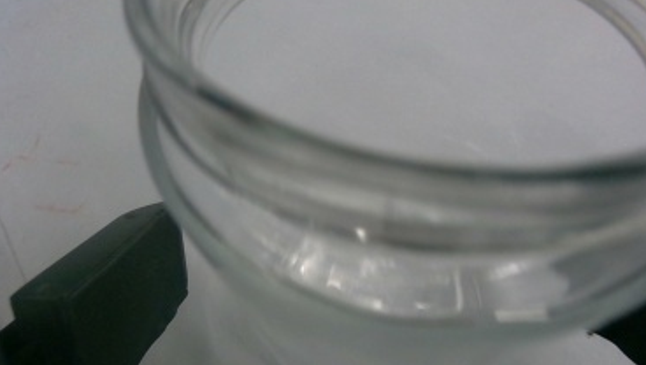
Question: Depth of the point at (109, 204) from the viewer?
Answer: 15.3 centimeters

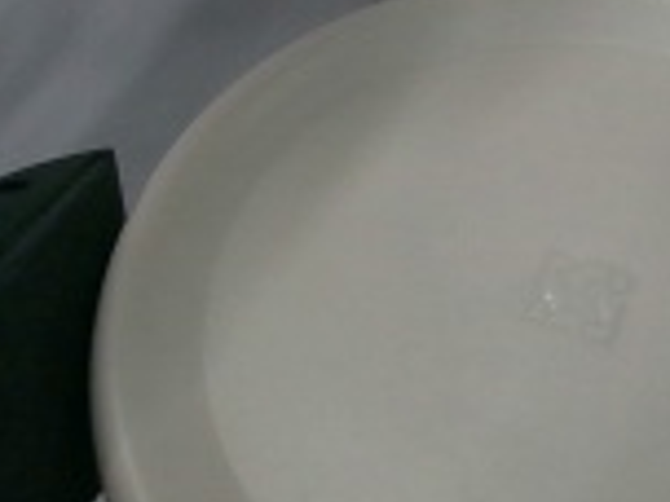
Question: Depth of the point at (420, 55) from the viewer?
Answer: 9.1 centimeters

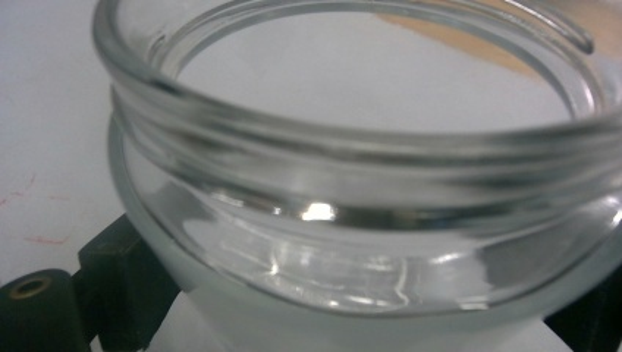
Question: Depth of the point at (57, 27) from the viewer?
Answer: 26.1 centimeters

